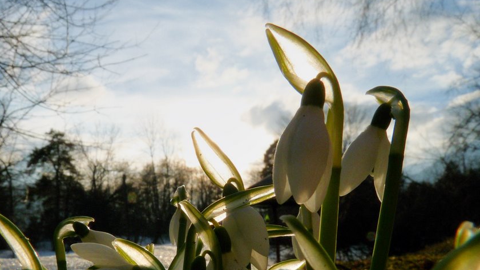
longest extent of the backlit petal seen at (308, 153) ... 20 millimeters.
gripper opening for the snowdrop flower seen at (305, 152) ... 12 millimeters.
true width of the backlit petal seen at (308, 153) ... 9 millimeters.
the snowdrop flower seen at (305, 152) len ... 26 millimeters.
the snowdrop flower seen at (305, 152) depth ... 137 millimeters.
